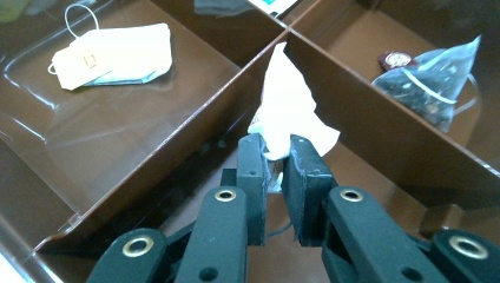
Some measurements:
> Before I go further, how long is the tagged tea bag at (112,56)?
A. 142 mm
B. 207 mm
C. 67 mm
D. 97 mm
C
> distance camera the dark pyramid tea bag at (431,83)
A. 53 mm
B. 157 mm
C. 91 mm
B
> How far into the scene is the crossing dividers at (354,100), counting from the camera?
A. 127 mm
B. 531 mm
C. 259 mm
A
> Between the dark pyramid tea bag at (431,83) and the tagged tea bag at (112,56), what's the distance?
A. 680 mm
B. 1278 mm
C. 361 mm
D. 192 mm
D
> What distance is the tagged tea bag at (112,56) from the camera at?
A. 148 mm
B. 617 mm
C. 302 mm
A
